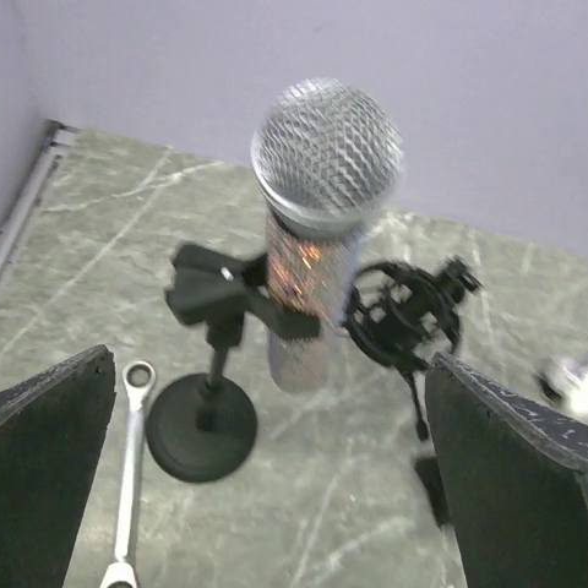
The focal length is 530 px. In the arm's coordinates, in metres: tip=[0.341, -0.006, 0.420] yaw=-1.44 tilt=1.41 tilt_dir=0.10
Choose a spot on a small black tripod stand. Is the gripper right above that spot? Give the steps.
Small black tripod stand: pixel (200, 425)
Where the gripper would land: (190, 526)
Offset right in the picture ~ -0.002 m
Offset up in the picture ~ 0.086 m
Picture right, in the arm's axes = (cos(yaw), sin(yaw)) = (cos(-1.44), sin(-1.44)) = (0.130, -0.991)
Picture up, in the arm's axes = (-sin(yaw), cos(yaw)) = (0.991, 0.130)
Move = offset right * picture right + offset up * picture up = -0.002 * (0.130, -0.991) + 0.086 * (0.991, 0.130) = (0.085, 0.013) m
New position = tip + move = (0.341, -0.006) + (0.085, 0.013) = (0.426, 0.007) m
Distance to move = sqrt(0.085**2 + 0.013**2) = 0.086 m
Lined up (within 0.02 m)? 0.086 >= 0.02, so no
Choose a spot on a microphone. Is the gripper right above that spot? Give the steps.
Microphone: pixel (326, 153)
Where the gripper would land: (190, 526)
Offset right in the picture ~ 0.014 m
Offset up in the picture ~ 0.066 m
Picture right, in the arm's axes = (cos(yaw), sin(yaw)) = (cos(-1.44), sin(-1.44)) = (0.130, -0.991)
Picture up, in the arm's axes = (-sin(yaw), cos(yaw)) = (0.991, 0.130)
Move = offset right * picture right + offset up * picture up = 0.014 * (0.130, -0.991) + 0.066 * (0.991, 0.130) = (0.067, -0.005) m
New position = tip + move = (0.341, -0.006) + (0.067, -0.005) = (0.408, -0.011) m
Distance to move = sqrt(0.067**2 + (-0.005)**2) = 0.067 m
Lined up (within 0.02 m)? 0.067 >= 0.02, so no
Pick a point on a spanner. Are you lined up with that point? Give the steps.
Spanner: pixel (139, 374)
Where the gripper would land: (190, 526)
Offset right in the picture ~ -0.068 m
Offset up in the picture ~ 0.142 m
Picture right, in the arm's axes = (cos(yaw), sin(yaw)) = (cos(-1.44), sin(-1.44)) = (0.130, -0.991)
Picture up, in the arm's axes = (-sin(yaw), cos(yaw)) = (0.991, 0.130)
Move = offset right * picture right + offset up * picture up = -0.068 * (0.130, -0.991) + 0.142 * (0.991, 0.130) = (0.132, 0.086) m
New position = tip + move = (0.341, -0.006) + (0.132, 0.086) = (0.473, 0.080) m
Distance to move = sqrt(0.132**2 + 0.086**2) = 0.158 m
Lined up (within 0.02 m)? 0.158 >= 0.02, so no
